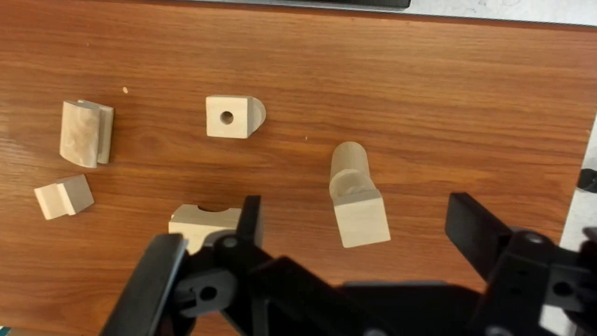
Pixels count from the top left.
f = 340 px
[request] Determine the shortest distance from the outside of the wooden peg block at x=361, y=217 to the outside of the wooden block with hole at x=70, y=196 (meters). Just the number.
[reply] 0.23
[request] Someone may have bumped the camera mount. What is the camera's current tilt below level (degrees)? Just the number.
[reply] 75
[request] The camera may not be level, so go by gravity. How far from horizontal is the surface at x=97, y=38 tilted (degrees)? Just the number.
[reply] 0
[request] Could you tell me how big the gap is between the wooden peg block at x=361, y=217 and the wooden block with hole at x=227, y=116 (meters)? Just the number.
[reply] 0.06
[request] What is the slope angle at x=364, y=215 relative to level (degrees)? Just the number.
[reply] 8
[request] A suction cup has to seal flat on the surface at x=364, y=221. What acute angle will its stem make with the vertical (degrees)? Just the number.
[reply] 7
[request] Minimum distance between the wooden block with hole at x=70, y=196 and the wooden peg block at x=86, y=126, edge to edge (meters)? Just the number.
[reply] 0.02
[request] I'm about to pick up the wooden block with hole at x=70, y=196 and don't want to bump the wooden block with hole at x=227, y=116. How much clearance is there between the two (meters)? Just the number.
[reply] 0.15
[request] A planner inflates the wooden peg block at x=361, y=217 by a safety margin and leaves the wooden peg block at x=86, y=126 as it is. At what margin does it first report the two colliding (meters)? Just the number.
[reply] 0.20
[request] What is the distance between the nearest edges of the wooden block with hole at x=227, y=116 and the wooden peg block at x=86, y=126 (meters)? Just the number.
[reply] 0.11
